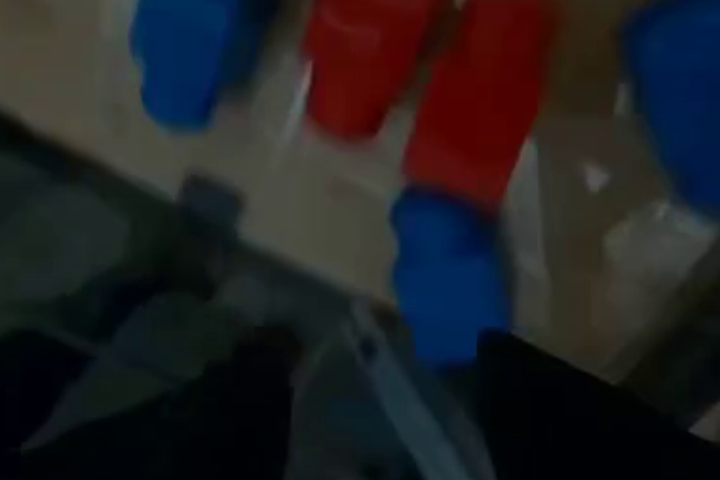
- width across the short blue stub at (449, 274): 4cm
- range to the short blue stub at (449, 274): 20cm
